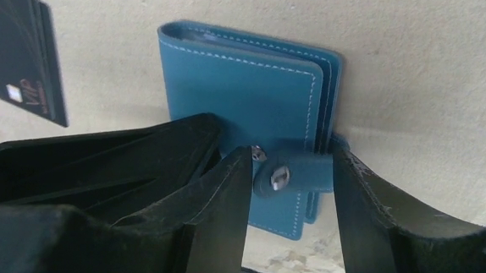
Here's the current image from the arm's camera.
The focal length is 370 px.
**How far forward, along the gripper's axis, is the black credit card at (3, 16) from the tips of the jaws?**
8.0 cm

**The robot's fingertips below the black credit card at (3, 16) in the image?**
yes

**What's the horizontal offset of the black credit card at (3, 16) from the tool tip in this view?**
left: 15.3 cm

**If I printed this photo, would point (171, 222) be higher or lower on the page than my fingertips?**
lower

